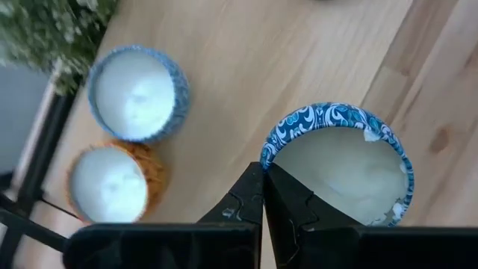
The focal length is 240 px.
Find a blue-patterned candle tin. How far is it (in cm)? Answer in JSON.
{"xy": [176, 118], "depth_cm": 15.6}
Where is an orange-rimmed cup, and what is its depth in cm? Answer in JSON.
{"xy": [116, 180], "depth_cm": 15.4}
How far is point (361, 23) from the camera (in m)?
0.17
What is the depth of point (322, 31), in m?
0.17
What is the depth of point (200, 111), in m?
0.18
